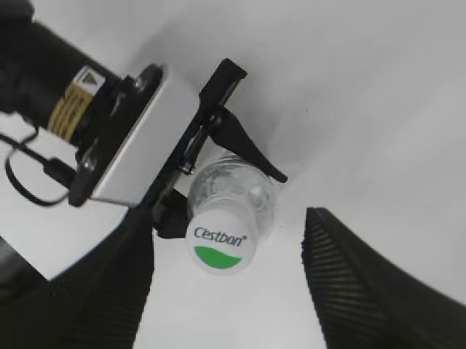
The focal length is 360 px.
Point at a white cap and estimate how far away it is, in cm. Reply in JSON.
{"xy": [222, 233], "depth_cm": 15.4}
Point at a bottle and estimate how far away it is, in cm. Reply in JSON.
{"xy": [231, 196], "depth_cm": 17.2}
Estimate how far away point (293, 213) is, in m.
0.328
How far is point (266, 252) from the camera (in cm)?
33.3
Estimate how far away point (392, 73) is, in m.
0.311
